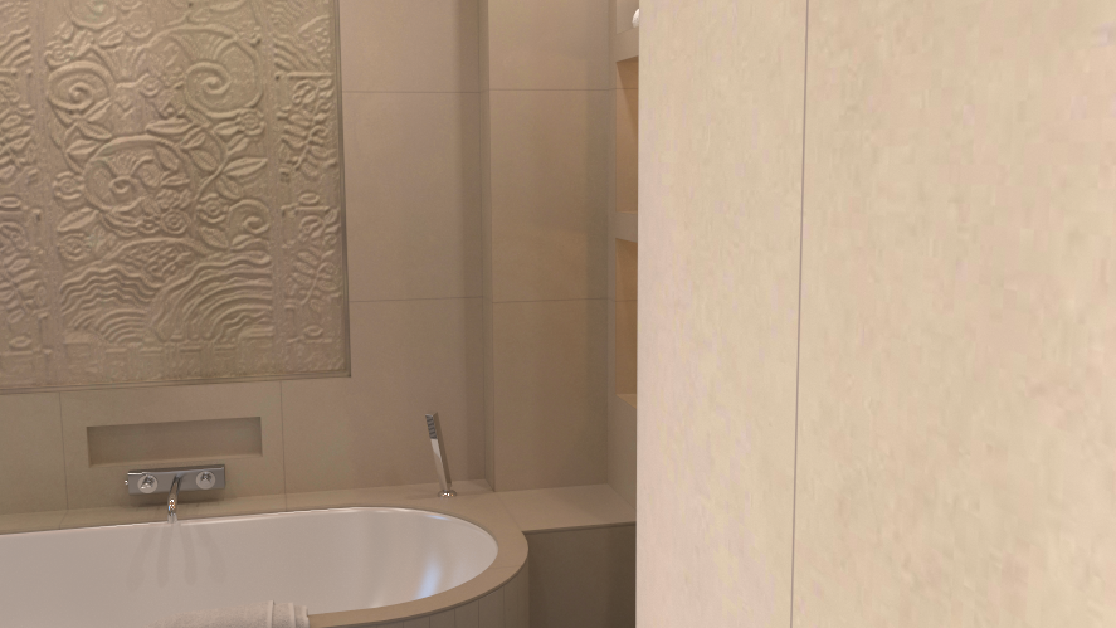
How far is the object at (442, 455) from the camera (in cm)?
343.1
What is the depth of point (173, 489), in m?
3.251
